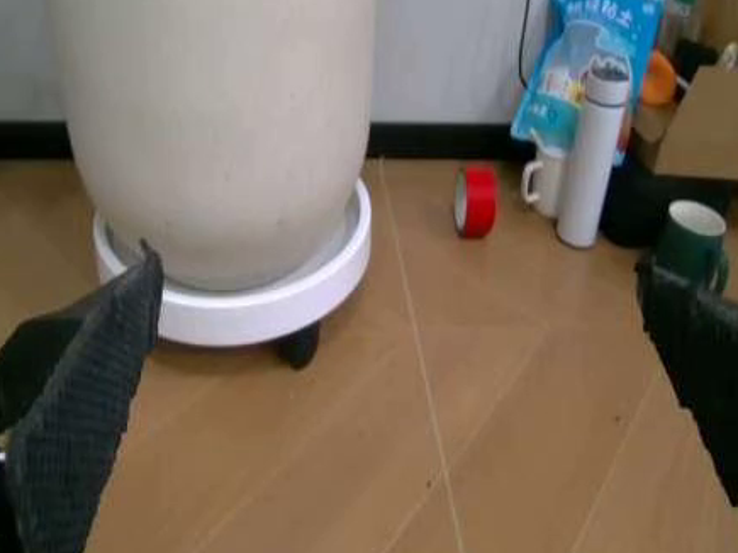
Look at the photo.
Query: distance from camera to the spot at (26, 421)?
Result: Roughly 7.3 cm.
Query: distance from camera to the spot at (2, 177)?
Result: Roughly 102.8 cm.
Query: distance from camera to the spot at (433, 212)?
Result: Roughly 103.3 cm.
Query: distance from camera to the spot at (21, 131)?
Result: Roughly 105.5 cm.
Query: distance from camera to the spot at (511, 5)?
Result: Roughly 108.1 cm.
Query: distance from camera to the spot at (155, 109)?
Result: Roughly 53.5 cm.
